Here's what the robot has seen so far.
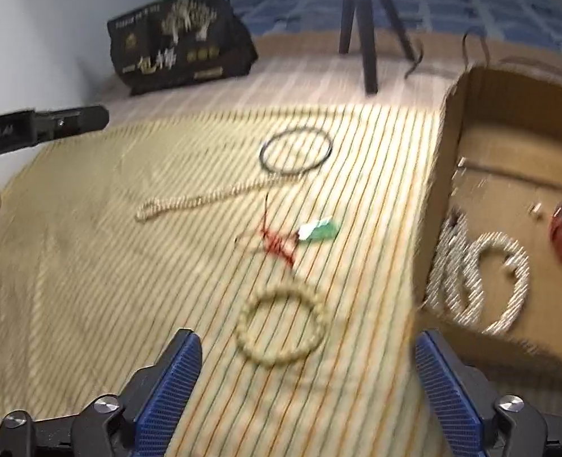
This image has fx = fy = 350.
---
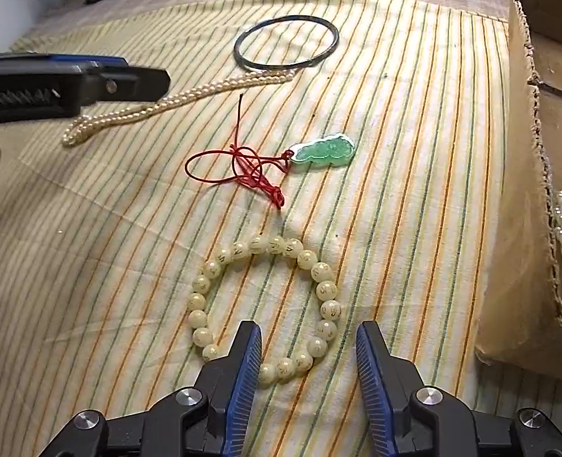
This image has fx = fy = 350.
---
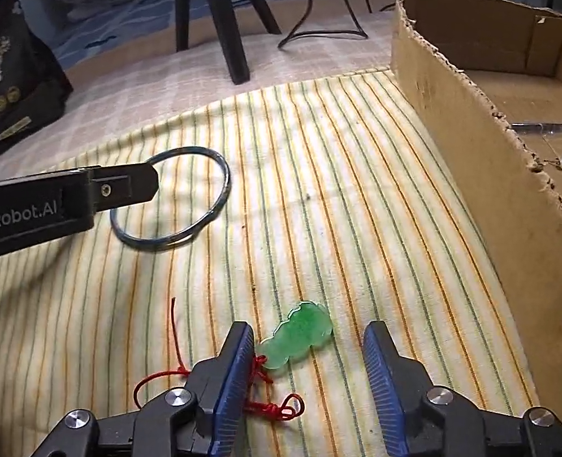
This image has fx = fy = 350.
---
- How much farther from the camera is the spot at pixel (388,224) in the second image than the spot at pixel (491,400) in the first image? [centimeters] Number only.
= 7.0
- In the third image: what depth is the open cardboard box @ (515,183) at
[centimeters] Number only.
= 9.0
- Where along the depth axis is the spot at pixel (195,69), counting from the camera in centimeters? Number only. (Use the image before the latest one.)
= 21.5
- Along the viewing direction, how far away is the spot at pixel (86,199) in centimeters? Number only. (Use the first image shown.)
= 37.3
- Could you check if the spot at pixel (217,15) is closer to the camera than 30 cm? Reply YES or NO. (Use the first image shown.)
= NO
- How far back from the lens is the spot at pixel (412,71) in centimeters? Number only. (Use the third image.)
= 16.3
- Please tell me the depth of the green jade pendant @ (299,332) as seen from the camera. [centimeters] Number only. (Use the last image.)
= 12.1
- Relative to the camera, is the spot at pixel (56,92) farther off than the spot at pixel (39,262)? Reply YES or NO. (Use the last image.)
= YES
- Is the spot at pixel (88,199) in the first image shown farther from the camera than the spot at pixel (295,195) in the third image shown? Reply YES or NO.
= YES
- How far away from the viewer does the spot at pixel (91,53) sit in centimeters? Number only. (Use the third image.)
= 45.1
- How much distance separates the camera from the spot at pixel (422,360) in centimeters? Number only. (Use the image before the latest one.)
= 11.2
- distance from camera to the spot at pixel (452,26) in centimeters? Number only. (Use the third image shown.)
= 19.6
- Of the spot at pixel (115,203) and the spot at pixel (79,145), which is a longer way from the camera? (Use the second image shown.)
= spot at pixel (79,145)
